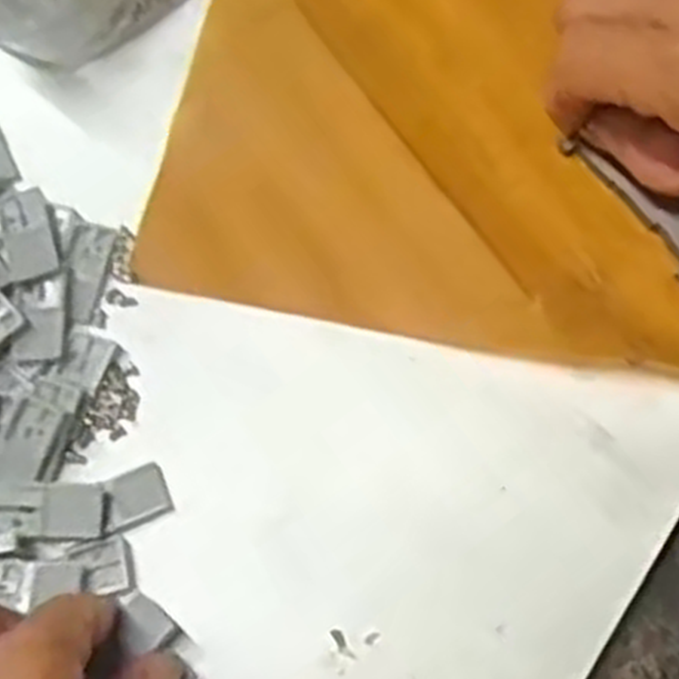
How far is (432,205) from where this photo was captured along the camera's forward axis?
30.5 centimetres

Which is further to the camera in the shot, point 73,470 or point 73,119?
point 73,119

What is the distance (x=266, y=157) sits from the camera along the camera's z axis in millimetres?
318

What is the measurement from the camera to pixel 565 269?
30.5 cm

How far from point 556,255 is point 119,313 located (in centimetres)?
12.0

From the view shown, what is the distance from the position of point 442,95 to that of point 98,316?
4.64 inches

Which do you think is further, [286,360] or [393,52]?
[393,52]

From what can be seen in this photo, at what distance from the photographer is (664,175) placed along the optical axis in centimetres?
28.8

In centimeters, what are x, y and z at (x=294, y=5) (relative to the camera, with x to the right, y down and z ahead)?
(-1.4, -10.1, 33.6)

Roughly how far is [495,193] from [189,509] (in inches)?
4.74

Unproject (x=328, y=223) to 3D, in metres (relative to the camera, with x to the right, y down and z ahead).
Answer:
(-0.003, -0.032, 0.307)

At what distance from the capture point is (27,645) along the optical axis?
0.228 m

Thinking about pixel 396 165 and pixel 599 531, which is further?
pixel 396 165

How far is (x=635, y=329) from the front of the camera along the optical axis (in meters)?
0.295

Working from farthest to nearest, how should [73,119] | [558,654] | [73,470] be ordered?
[73,119] → [73,470] → [558,654]

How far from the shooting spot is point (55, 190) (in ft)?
1.058

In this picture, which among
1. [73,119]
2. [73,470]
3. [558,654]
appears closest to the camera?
[558,654]

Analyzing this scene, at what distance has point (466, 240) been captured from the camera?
30.1cm

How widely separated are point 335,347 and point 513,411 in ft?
0.161

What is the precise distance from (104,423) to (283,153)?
89mm

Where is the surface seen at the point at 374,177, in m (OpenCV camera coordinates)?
(0.010, -0.045, 0.312)

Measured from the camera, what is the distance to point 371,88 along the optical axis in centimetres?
33.0

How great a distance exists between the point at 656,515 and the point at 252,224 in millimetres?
131
